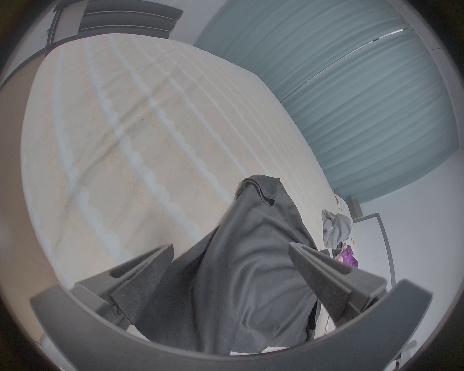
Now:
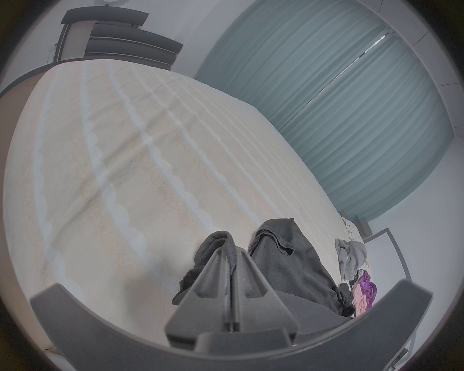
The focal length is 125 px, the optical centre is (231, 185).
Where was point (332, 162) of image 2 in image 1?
[332, 139]
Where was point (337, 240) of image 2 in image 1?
[324, 211]
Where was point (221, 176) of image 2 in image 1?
[216, 134]
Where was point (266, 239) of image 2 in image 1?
[251, 187]
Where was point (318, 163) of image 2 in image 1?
[318, 138]
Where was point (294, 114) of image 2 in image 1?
[298, 86]
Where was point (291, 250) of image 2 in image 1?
[272, 201]
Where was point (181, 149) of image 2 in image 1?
[182, 111]
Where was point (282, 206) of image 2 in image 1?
[271, 167]
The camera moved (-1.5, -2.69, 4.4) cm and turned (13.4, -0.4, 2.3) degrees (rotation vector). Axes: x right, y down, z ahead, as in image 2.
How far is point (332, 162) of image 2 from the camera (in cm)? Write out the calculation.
Same point in image 1: (332, 139)
Lens distortion: too large to triangulate
Depth ≈ 117.5 cm
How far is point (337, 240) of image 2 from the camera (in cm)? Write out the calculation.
Same point in image 1: (324, 211)
Lens distortion: too large to triangulate
Depth ≈ 44.8 cm
